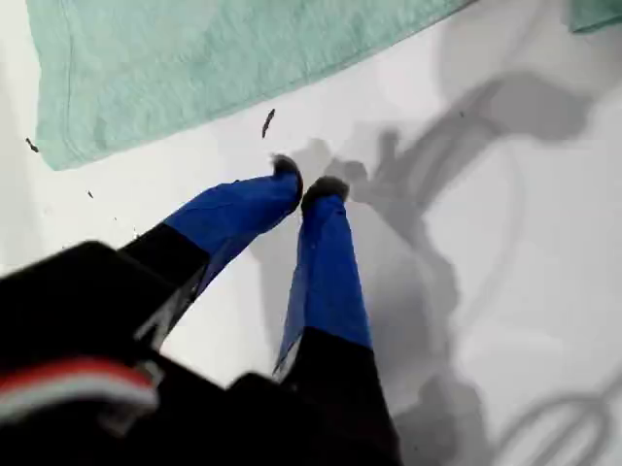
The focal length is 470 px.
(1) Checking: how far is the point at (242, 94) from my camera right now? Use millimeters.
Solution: About 196 mm
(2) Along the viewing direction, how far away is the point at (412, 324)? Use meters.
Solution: About 0.181 m
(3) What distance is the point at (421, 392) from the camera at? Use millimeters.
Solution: About 186 mm
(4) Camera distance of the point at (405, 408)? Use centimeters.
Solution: About 19.0 cm
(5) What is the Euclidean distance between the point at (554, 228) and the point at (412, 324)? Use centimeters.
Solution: About 6.0 cm
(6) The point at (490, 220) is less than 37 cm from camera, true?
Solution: Yes
